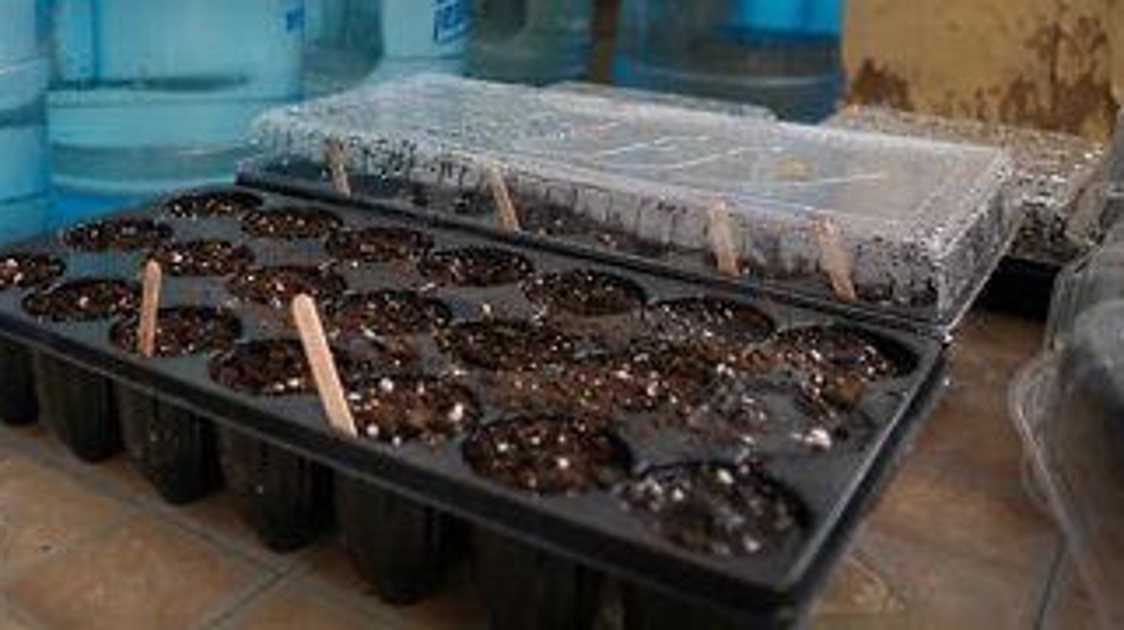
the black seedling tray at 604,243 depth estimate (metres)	1.034
